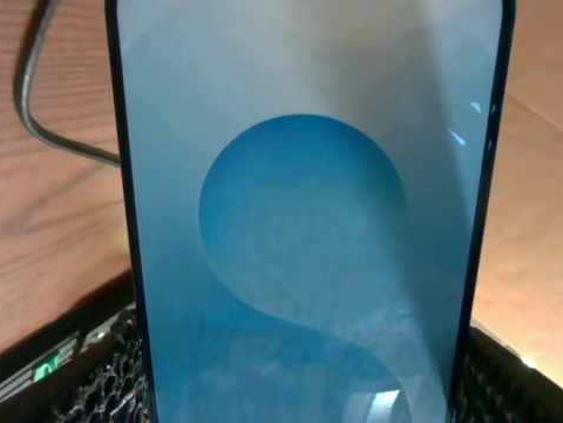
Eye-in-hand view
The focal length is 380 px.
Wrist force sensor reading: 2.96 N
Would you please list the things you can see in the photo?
Blue glossy panel, grey cable, wood-grain surface, dark textured material
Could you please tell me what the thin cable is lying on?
A wood-grain surface
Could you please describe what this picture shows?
A flat panel with a glossy blue, curved design fills the middle of the view, with a wood-grain surface and a grey cable to its left and dark textured material near the bottom corners.
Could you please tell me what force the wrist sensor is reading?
The wrist force sensor reads 2.96 N.
Looking at this photo, what's the depth of the blue screen @ (302, 212) in centimetres? Use a full sentence.
From the viewpoint of this photo, the blue screen @ (302, 212) is 8.1 cm away.
